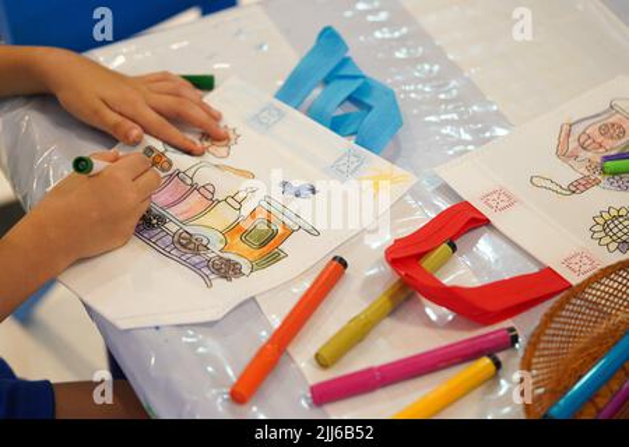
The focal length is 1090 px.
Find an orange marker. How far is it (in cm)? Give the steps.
Location: (287, 331)
Edges: (234, 400), (343, 259)
Apparent size = √((343 - 234)² + (400 - 259)²) = 178 px
Physical size ≈ 11.7 cm
Distance from the camera = focal length · physical size / apparent size = 1090 · 11.7 / 178 = 71.6 cm
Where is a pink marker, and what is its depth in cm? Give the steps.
Location: (413, 366)
Edges: (312, 397), (517, 335)
Apparent size = √((517 - 312)² + (397 - 335)²) = 214 px
Physical size ≈ 13.9 cm
Distance from the camera = focal length · physical size / apparent size = 1090 · 13.9 / 214 = 70.8 cm
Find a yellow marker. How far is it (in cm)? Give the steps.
Location: (378, 310)
Edges: (317, 362), (453, 243)
Apparent size = √((453 - 317)² + (362 - 243)²) = 181 px
Physical size ≈ 12.0 cm
Distance from the camera = focal length · physical size / apparent size = 1090 · 12.0 / 181 = 72.3 cm
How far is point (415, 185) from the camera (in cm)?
83.1
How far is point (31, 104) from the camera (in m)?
0.882
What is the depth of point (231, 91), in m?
0.902
